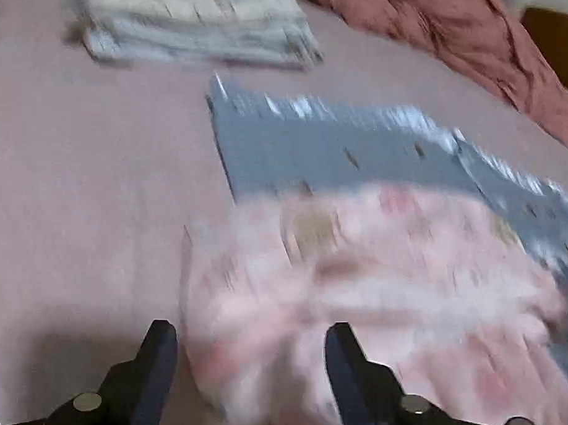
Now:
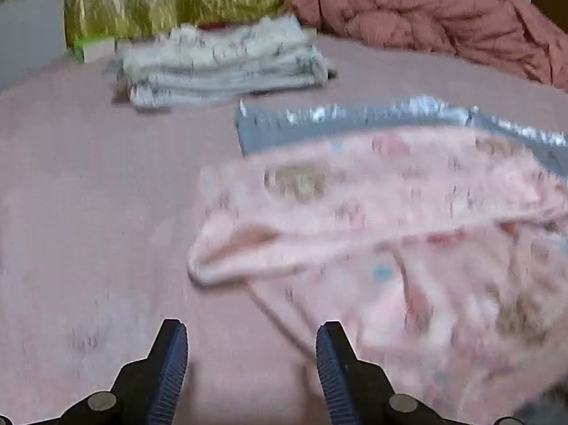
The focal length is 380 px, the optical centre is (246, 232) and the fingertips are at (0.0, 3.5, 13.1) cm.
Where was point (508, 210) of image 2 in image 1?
[501, 295]
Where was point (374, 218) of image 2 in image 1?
[381, 293]
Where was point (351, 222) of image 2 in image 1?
[358, 298]
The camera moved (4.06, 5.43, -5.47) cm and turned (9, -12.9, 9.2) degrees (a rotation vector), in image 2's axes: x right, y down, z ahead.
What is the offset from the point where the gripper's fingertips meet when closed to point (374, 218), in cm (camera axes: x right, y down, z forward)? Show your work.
Same point in image 1: (381, 293)
Lens distortion: small
Corrected for the turn = (381, 293) rotated by (-9, 12.9, -9.2) degrees = (510, 334)
Disparity in x = 510 − 374 = 136 px
Pixels from centre = 510 − 246 = 264 px
Depth = (focal length × move right − pixels from centre × move ahead) ÷ disparity = (380 × 4.06 − 264 × (-5.47)) ÷ 136 = (1542.8 − (-1444.08)) ÷ 136 = 2986.88 ÷ 136 = 22.0 cm
Right of the camera ≈ 7.7 cm
Down from the camera ≈ -0.8 cm
Offset = (right, down, depth) − fingertips = (7.7, -0.8, 22.0) − (0.0, 3.5, 13.1) = (7.7, -4.3, 8.9) cm
If I closed now, would that point be between the fingertips? no
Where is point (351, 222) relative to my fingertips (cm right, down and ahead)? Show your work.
Same point in image 1: (358, 298)
Lens distortion: small
Corrected for the turn = (358, 298) rotated by (-9, 12.9, -9.2) degrees = (482, 343)
Disparity in x = 482 − 351 = 131 px
Pixels from centre = 482 − 246 = 236 px
Depth = (focal length × move right − pixels from centre × move ahead) ÷ disparity = (380 × 4.06 − 236 × (-5.47)) ÷ 131 = (1542.8 − (-1290.92)) ÷ 131 = 2833.72 ÷ 131 = 21.6 cm
Right of the camera = (x − centre x) × depth ÷ focal length = (351 − 246) × 21.6 ÷ 380 = 6.0 cm
Down from the camera = (y − centre y) × depth ÷ focal length = (222 − 232) × 21.6 ÷ 380 = -0.6 cm
Offset = (right, down, depth) − fingertips = (6.0, -0.6, 21.6) − (0.0, 3.5, 13.1) = (6.0, -4.1, 8.5) cm
If I closed now, would that point be between the fingertips? no
